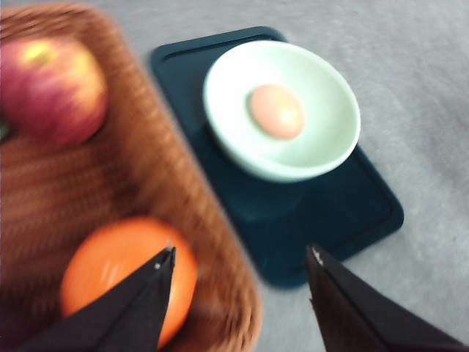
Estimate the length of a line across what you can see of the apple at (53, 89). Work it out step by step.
Physical size: about 7.4 cm
Endpoints: (53, 37), (53, 142)
Apparent size = 142 - 37 = 105 px
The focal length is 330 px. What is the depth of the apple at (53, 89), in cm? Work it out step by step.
Distance from the camera = focal length * physical size / apparent size = 330 * 7.4 / 105 = 23.3 cm
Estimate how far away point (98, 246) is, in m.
0.193
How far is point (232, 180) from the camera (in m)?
0.307
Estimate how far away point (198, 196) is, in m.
0.226
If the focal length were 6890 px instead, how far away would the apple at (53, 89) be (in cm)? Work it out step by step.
Distance from the camera = focal length * physical size / apparent size = 6890 * 7.4 / 105 = 485.6 cm
